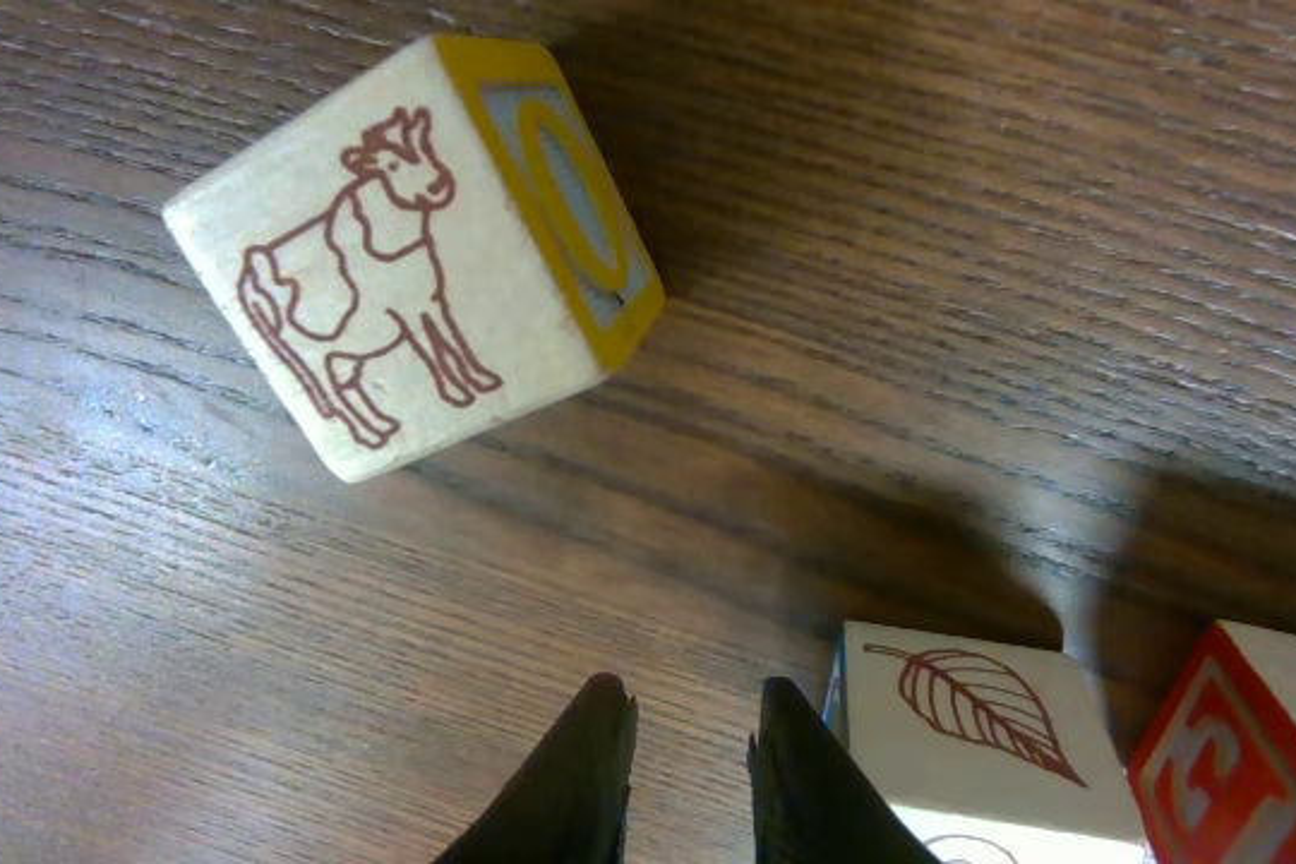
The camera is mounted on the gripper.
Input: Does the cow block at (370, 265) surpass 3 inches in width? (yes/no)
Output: no
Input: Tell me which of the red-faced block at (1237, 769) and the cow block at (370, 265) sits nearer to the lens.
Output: the cow block
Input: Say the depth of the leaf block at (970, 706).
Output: ~3.7 inches
